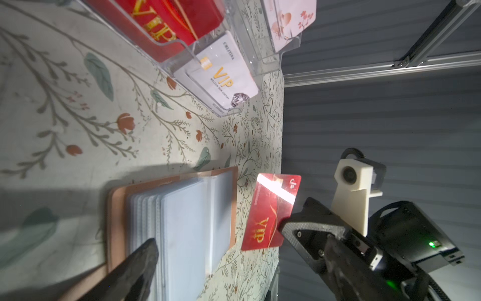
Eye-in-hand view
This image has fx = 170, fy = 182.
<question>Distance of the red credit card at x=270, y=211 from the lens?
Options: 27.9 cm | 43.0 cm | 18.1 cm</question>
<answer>18.1 cm</answer>
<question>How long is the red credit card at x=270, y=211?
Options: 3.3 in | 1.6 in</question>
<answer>3.3 in</answer>
